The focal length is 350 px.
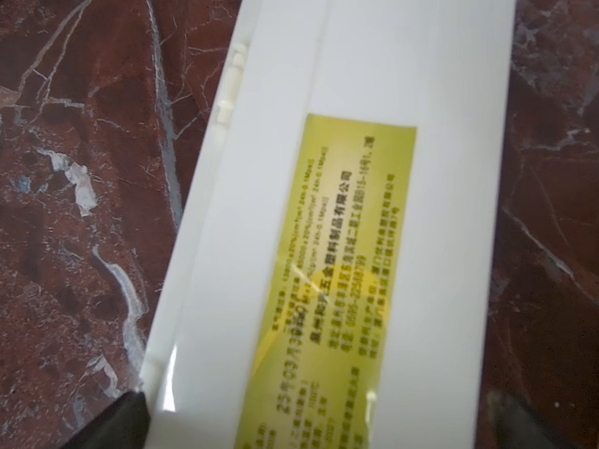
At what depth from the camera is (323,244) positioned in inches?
3.60

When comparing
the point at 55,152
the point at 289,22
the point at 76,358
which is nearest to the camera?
the point at 289,22

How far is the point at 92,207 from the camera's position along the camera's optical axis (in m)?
0.20

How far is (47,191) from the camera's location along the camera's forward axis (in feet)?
0.69

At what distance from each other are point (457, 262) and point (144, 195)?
172 mm

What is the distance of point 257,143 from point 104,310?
143mm

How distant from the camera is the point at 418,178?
9.0cm

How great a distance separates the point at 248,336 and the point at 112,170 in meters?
0.16

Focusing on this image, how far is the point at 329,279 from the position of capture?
0.09 meters

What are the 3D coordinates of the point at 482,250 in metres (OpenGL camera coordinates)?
(0.045, -0.006, -0.084)

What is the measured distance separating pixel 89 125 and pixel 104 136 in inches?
0.51

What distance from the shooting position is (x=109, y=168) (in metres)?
0.21

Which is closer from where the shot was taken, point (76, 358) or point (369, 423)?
point (369, 423)

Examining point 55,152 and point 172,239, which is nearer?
point 172,239

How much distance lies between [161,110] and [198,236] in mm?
139

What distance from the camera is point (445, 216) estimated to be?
0.09m

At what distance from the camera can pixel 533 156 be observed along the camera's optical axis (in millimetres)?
172

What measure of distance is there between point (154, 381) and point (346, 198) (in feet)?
0.22

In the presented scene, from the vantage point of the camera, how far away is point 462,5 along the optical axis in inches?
3.78

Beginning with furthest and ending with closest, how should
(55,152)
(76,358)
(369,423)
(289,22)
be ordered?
(55,152) > (76,358) > (289,22) > (369,423)

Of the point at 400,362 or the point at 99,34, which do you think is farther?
the point at 99,34

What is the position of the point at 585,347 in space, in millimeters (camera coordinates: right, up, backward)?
(129, -52, -154)

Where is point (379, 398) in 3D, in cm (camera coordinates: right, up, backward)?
(1.9, -3.8, -8.3)
